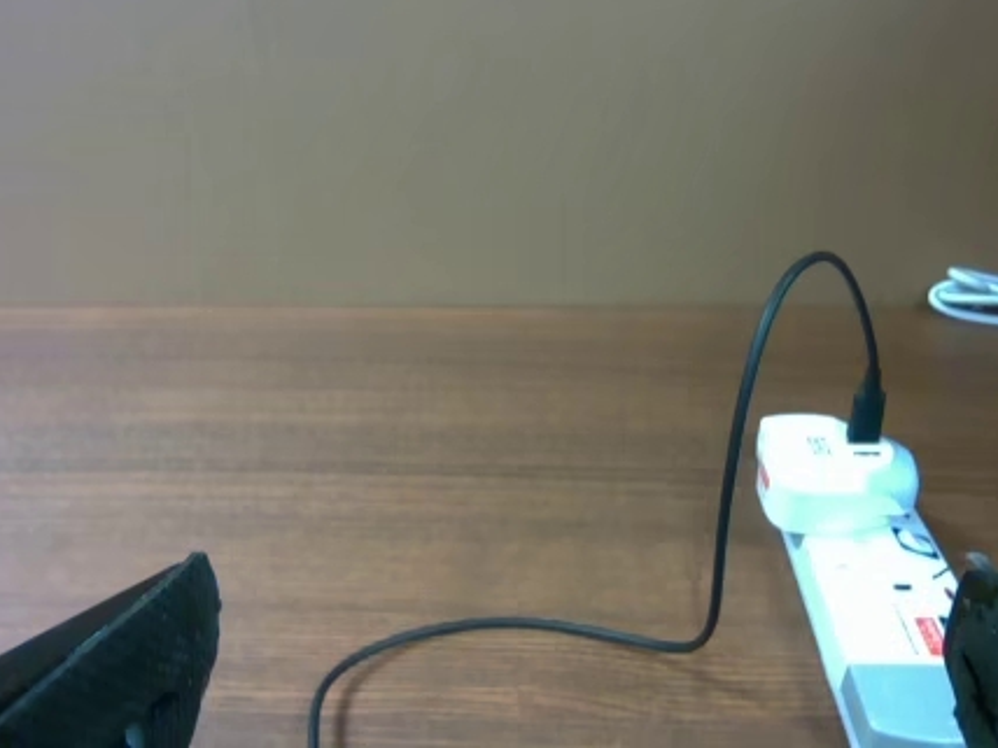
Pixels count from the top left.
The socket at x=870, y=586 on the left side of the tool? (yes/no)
No.
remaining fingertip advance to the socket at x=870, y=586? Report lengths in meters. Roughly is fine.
Roughly 0.17 m.
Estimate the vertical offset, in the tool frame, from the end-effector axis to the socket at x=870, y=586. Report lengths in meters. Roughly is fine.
Down by 0.16 m.
